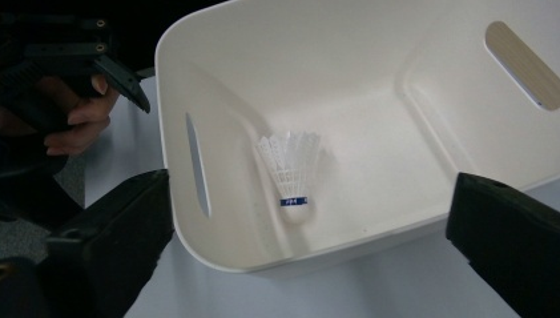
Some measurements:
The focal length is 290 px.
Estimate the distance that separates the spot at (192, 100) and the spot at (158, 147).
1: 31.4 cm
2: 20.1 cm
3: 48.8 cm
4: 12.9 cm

4

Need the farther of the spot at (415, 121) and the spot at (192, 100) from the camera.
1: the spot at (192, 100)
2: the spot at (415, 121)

2

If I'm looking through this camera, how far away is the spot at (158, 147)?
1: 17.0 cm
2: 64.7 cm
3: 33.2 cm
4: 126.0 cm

3

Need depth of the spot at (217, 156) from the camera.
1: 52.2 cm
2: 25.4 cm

2

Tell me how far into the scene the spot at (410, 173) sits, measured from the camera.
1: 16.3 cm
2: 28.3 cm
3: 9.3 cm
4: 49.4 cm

2

